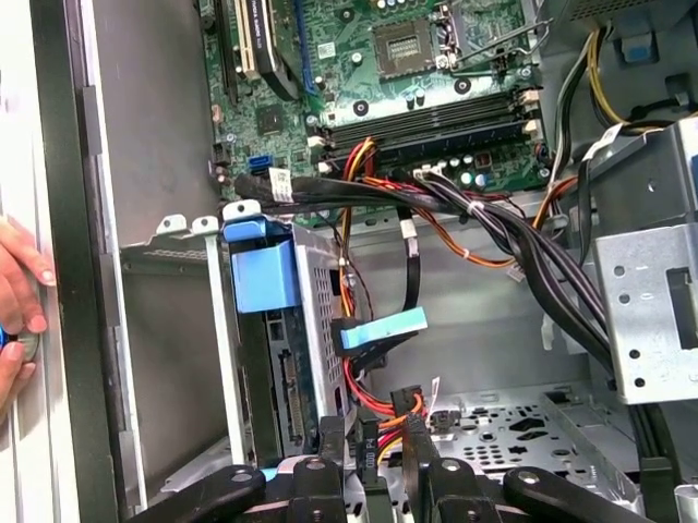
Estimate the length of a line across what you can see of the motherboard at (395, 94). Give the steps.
Real size ≈ 24.1 cm
Opposite edges: (212, 100), (536, 90)
Size in pixels = √((536 − 212)² + (100 − 90)²) = 324 px
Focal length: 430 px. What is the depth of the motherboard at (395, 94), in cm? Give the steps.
Distance = focal length × real size ÷ size in pixels = 430 × 24.1 ÷ 324 = 32.0 cm
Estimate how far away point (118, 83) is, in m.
0.241
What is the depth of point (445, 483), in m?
0.105
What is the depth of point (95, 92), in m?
0.192
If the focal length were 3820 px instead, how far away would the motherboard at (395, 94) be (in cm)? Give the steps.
Distance = focal length × real size ÷ size in pixels = 3820 × 24.1 ÷ 324 = 284.1 cm
